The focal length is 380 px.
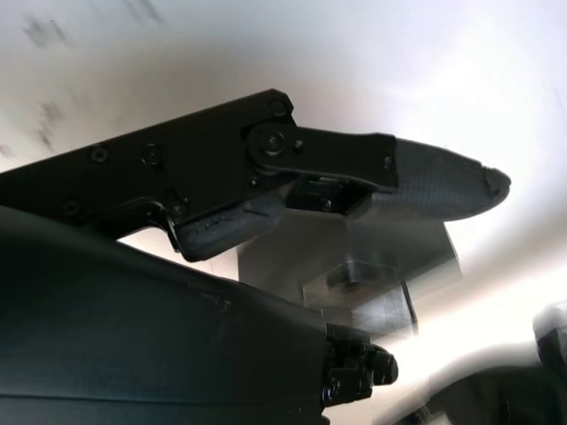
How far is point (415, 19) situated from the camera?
0.12 m

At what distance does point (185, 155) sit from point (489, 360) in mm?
268

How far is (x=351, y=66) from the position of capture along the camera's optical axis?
0.13m

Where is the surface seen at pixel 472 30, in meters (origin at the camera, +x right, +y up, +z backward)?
(0.066, 0.064, -0.128)

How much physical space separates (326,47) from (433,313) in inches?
13.18

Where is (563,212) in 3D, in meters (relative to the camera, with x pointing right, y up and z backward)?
(0.192, 0.000, -0.246)

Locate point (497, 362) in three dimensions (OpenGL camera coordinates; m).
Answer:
(0.147, -0.103, -0.246)

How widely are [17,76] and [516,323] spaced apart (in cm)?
55.5

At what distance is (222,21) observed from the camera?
115 millimetres

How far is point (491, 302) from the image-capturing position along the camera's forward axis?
38.3 cm

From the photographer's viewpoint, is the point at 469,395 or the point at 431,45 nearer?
the point at 431,45

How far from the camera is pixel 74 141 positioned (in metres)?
0.14

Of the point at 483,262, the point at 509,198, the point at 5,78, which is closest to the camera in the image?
the point at 5,78

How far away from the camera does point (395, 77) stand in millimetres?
140

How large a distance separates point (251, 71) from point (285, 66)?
0.01m

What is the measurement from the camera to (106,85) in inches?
5.01

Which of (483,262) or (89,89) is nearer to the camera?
(89,89)

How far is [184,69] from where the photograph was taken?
0.13 m

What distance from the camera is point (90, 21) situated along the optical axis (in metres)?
0.11

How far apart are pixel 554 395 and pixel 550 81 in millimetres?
186

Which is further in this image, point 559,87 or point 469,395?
point 469,395

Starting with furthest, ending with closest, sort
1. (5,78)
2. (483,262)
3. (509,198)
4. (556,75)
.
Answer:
(483,262)
(509,198)
(556,75)
(5,78)

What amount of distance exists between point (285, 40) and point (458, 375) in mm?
257
